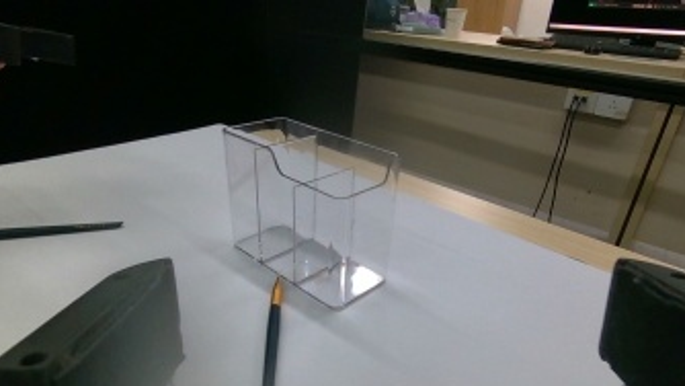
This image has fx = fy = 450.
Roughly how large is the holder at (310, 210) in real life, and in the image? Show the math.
Actual size: about 12.4 cm
Opposite edges: (294, 287), (315, 128)
Apparent size = sqrt((315 - 294)^2 + (287 - 128)^2) = 160 px
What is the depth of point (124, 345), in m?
0.065
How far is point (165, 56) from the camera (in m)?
0.912
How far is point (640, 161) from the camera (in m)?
1.279
